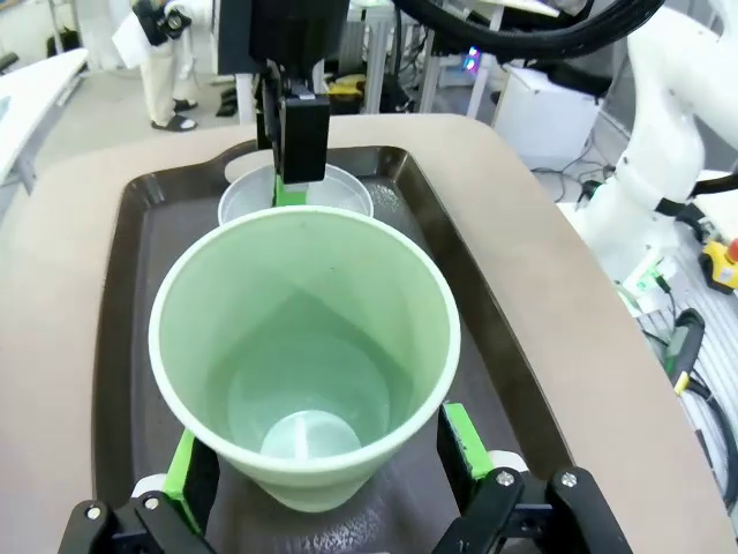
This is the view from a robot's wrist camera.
**Compute the depth of the green cup at (306, 347) in camera coordinates. Answer in centimeters. No need to be exact.**
Approx. 19 cm

**Roughly how far is the green cup at (306, 347) from the surface at (569, 188) in the actual scene in centimeters? No need to be exact.**
Approx. 224 cm

**depth from camera for the surface at (569, 188)
Answer in centimeters. No need to be exact.**
Approx. 203 cm

**The surface at (70, 296) vs the surface at (635, 59): is the first one nearer the camera? Reply YES or NO.**
YES

